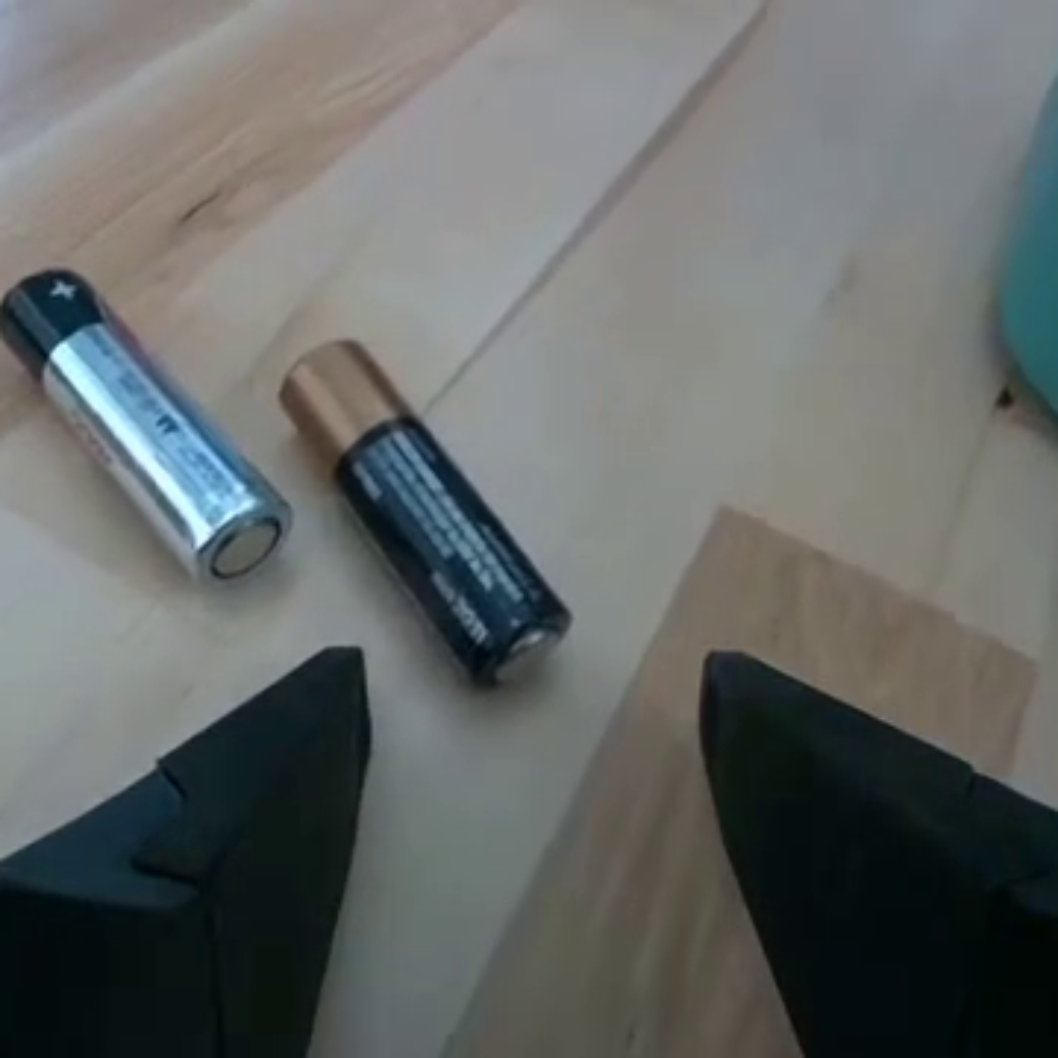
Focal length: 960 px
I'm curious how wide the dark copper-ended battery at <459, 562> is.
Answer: about 1.3 cm
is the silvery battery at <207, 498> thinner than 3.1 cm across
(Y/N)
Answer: Y
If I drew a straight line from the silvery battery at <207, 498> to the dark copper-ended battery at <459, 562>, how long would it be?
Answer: about 3.0 cm
